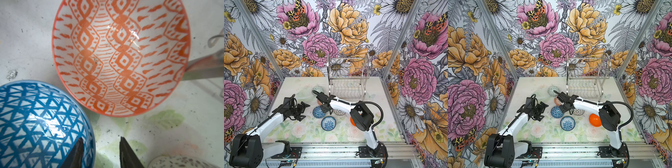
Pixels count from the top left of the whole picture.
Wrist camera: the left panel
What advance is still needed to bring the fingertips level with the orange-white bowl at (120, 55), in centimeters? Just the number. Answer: 6.7
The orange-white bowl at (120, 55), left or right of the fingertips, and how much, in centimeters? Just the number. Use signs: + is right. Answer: +2.7
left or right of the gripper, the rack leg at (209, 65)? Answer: right
